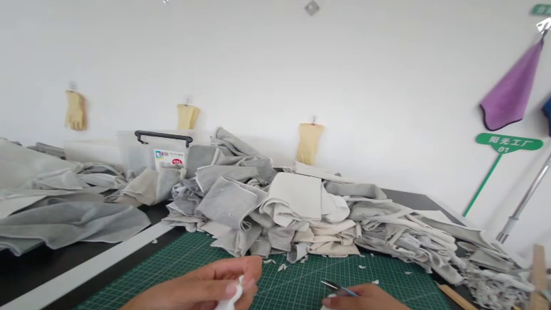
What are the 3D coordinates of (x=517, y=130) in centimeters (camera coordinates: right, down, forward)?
(123.2, -16.9, 99.6)

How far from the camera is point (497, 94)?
98.4 centimetres

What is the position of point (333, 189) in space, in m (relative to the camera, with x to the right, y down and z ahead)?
(0.184, 0.142, 0.654)

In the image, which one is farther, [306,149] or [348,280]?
[306,149]

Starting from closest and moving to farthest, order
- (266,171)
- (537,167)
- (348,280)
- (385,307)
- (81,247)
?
(385,307), (348,280), (81,247), (266,171), (537,167)

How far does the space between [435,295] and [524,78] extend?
1280 mm

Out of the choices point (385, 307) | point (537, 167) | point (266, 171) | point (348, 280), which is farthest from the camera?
point (537, 167)

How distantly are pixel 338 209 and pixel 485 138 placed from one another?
1113mm

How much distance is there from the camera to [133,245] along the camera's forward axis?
0.507 m

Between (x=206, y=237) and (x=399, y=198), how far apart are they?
1068mm

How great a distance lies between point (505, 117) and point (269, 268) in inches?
53.95

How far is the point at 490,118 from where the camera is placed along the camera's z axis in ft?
3.313

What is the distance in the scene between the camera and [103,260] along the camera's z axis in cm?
44.9

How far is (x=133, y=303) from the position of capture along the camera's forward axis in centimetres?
22.6

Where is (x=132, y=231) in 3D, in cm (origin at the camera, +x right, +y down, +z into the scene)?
(-36.3, 26.2, 57.6)

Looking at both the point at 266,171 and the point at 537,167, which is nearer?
the point at 266,171

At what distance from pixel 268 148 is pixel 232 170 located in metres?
0.751

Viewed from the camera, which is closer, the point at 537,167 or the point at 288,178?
the point at 288,178

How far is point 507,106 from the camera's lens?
966 mm

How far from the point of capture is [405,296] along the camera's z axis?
1.159ft

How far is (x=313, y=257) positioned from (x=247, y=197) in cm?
25.0

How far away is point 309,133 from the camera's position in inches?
50.17

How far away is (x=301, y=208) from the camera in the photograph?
0.532m
